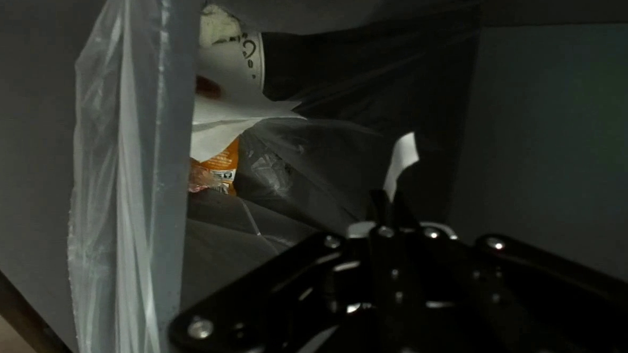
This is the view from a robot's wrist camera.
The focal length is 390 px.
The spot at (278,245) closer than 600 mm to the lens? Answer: yep
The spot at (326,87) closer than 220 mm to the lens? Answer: nope
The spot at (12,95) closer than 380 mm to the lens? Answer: yep
